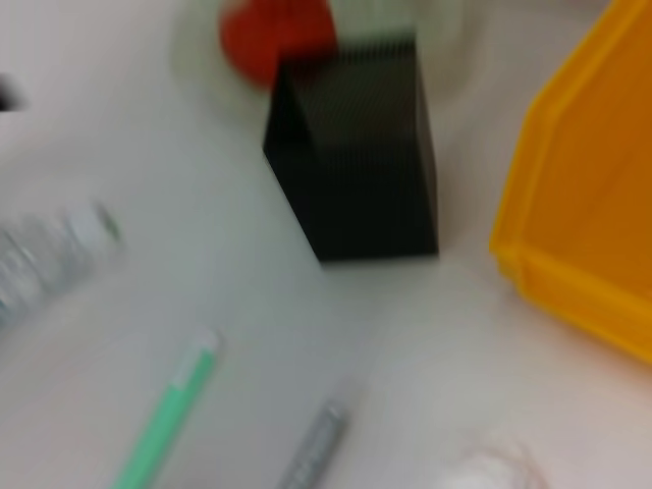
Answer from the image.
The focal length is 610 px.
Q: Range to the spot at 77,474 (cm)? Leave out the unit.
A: 33.0
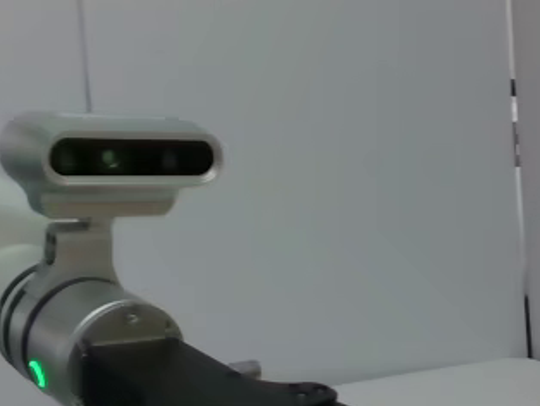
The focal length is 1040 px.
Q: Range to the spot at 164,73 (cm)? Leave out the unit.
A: 89.7
